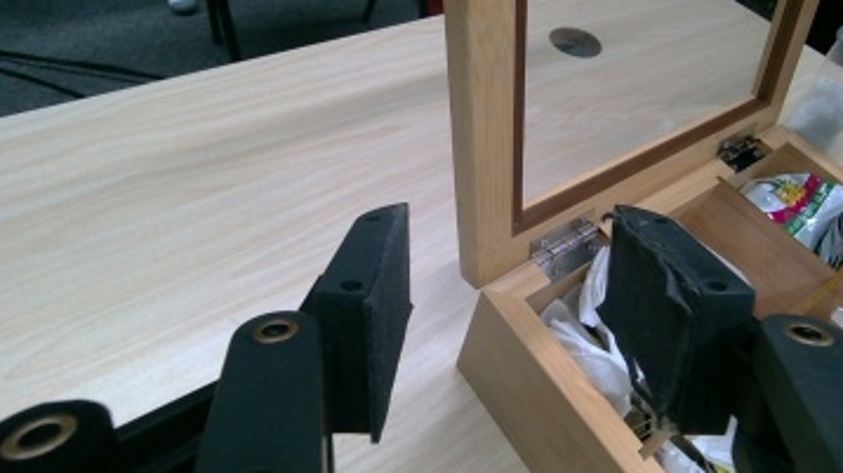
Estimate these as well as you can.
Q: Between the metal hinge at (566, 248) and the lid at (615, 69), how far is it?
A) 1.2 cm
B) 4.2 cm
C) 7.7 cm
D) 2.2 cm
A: C
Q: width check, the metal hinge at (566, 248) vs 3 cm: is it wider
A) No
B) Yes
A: A
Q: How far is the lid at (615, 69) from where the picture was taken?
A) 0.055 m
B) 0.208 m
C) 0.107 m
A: B
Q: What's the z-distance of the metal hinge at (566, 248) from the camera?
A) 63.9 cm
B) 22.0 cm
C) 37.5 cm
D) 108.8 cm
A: B
